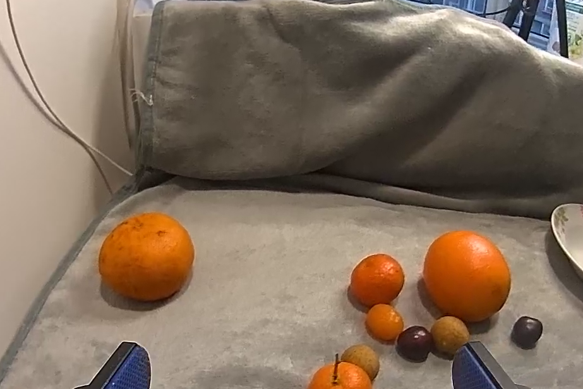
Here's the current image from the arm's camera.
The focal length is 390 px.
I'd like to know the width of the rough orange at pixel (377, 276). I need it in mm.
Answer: 41 mm
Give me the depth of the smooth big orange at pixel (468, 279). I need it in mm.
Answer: 259 mm
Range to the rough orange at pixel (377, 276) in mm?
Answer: 275 mm
